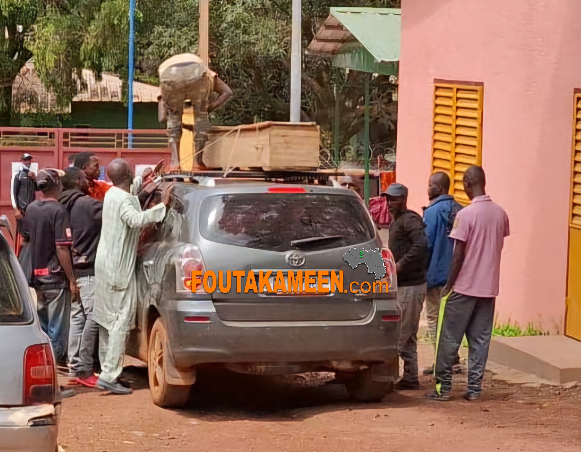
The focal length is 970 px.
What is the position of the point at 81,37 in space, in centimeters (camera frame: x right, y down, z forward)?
(-617, -555, 2873)

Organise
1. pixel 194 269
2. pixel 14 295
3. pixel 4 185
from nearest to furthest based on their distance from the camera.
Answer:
pixel 14 295, pixel 194 269, pixel 4 185

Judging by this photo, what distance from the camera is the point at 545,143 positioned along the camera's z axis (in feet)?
30.8

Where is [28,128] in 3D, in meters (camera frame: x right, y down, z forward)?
(-4.61, -1.71, 17.12)

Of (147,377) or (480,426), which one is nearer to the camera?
(480,426)

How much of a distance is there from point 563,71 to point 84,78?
77.8ft

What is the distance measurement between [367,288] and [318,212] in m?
0.65

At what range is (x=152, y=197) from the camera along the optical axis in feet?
27.5

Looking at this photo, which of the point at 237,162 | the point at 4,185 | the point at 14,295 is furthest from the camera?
the point at 4,185

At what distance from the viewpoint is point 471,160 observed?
34.4 feet

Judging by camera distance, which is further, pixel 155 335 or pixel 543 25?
pixel 543 25

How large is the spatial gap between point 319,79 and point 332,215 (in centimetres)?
2547

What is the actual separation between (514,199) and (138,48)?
81.1ft

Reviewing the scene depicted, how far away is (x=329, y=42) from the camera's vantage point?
19.7 meters

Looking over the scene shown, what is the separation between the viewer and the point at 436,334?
28.3 ft

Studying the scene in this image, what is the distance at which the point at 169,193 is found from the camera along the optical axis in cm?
764

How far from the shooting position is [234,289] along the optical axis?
259 inches

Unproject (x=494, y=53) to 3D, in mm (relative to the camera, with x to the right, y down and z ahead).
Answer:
(2114, -1779, 10070)

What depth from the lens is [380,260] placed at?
6.89 m

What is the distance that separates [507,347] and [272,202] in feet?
10.5

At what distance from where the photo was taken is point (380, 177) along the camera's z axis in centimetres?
2270

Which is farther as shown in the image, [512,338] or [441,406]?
[512,338]

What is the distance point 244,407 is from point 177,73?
3218mm
